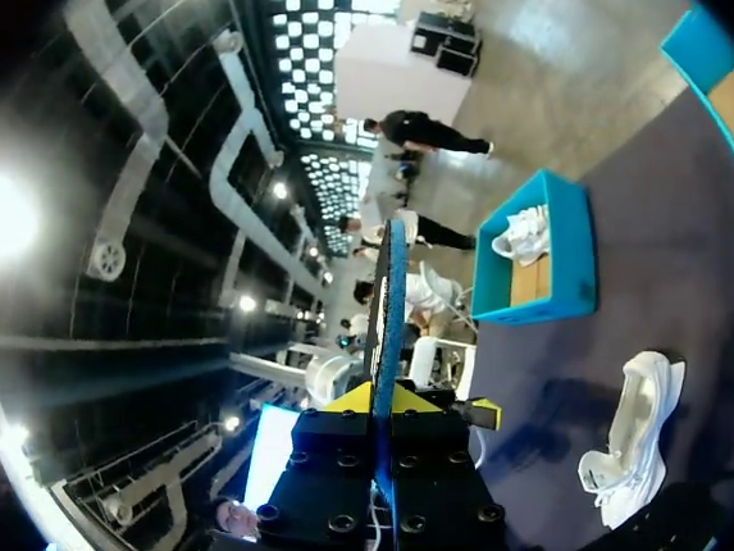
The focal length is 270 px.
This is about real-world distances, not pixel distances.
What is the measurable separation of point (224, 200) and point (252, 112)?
7.283ft

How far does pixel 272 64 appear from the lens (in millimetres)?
4733

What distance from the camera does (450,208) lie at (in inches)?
172.73

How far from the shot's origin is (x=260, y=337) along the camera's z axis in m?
7.219

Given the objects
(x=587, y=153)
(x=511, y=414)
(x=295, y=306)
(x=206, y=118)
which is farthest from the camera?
(x=295, y=306)

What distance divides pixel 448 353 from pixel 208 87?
6.063 metres

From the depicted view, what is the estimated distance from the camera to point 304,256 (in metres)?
8.195

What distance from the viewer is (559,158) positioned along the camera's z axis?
152.7cm

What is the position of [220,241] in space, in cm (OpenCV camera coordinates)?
(-337.4, -79.9, 555.2)

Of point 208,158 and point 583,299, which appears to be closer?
point 583,299

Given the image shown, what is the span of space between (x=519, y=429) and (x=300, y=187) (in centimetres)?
846.0

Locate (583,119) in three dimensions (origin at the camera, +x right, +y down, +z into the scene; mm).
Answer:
(1487, -1120, 1186)

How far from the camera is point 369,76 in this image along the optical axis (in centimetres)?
435.2

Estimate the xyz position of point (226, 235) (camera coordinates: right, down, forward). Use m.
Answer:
(-3.306, -0.959, 5.670)

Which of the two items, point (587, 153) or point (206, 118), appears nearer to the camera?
point (587, 153)

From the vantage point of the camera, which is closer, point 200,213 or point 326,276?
point 200,213

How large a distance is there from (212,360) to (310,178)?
5861mm

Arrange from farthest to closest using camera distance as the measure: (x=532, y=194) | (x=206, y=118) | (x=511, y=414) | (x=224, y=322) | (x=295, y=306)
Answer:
(x=295, y=306) > (x=224, y=322) > (x=206, y=118) > (x=511, y=414) > (x=532, y=194)

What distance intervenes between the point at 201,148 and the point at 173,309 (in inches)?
126.82

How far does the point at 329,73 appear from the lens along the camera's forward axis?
16.067 feet

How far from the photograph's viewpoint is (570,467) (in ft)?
1.039

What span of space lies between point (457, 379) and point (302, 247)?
22.157 ft

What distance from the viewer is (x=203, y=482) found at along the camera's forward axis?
14.475 feet
